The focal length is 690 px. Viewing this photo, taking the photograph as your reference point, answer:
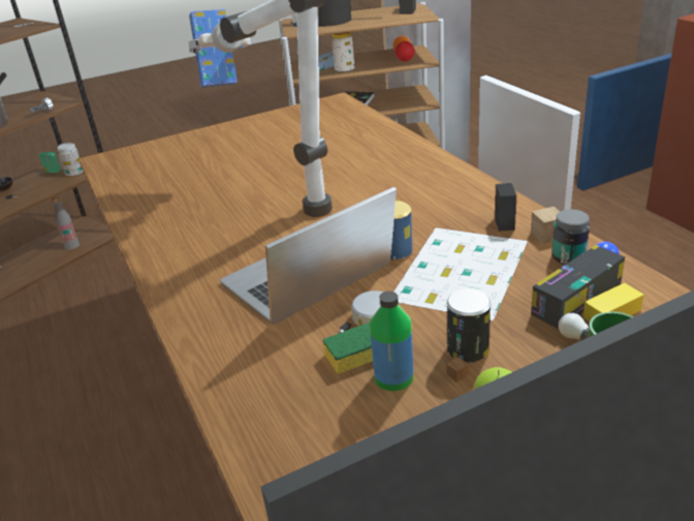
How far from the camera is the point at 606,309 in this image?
122.1cm

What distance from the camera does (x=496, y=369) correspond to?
1070 mm

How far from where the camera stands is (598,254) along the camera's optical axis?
1.317 m

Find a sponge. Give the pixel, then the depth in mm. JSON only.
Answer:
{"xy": [349, 348], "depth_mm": 1191}

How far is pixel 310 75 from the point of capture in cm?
148.8

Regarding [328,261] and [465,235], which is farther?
[465,235]

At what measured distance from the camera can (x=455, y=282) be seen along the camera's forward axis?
1.395m

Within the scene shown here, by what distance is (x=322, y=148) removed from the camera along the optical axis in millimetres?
1612

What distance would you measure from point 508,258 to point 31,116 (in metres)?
1.980

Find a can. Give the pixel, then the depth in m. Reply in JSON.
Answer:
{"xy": [468, 325], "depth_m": 1.139}

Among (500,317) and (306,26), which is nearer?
(500,317)

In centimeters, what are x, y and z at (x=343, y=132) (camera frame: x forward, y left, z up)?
(212.8, 1.1, 39.5)

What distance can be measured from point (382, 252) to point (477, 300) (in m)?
0.326

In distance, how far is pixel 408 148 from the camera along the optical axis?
6.516ft

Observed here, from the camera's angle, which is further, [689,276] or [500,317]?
[689,276]

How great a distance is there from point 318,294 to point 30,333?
1.527m

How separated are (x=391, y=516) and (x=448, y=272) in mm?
805

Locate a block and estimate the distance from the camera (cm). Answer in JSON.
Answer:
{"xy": [543, 223], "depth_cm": 146.6}

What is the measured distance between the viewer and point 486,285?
4.516ft

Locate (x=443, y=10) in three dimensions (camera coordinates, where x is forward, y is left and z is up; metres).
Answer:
(2.788, -0.393, 1.014)

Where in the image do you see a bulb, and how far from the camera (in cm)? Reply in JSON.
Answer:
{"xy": [573, 327], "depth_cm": 119.2}
